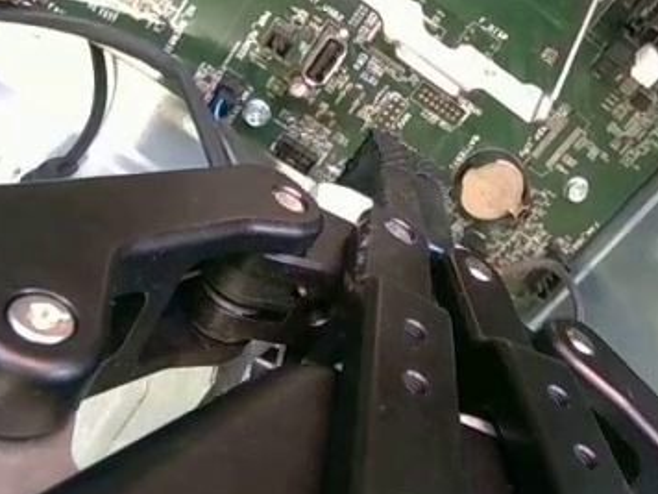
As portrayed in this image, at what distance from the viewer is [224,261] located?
0.107 m

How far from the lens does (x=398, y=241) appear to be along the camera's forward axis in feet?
0.402

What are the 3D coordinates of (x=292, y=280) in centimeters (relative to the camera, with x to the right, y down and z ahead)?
(-0.5, 0.5, 11.2)

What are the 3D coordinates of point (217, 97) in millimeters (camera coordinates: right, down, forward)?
(-32, -43, 209)

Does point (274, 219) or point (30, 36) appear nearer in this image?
point (274, 219)

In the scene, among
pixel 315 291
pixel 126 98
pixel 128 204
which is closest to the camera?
pixel 128 204

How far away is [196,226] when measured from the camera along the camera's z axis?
0.319 ft

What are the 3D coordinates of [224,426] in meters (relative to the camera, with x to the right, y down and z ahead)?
(-0.010, 0.018, 0.073)

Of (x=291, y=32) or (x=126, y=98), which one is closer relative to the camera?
(x=291, y=32)

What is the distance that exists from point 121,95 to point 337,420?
173 mm

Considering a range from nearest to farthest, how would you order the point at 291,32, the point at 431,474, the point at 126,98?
1. the point at 431,474
2. the point at 291,32
3. the point at 126,98

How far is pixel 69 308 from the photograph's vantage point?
0.241 feet

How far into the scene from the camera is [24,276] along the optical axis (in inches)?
2.91

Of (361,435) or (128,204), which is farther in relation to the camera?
(128,204)

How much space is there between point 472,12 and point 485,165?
0.145 feet

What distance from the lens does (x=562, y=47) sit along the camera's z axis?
20.5 cm

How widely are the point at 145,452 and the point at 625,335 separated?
0.168 m

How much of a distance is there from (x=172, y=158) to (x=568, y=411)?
17.2cm

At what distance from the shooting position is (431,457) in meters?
0.073

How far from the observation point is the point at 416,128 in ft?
0.715

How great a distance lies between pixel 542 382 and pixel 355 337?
0.027m

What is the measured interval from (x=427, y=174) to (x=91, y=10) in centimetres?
10.9

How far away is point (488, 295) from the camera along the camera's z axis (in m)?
0.124
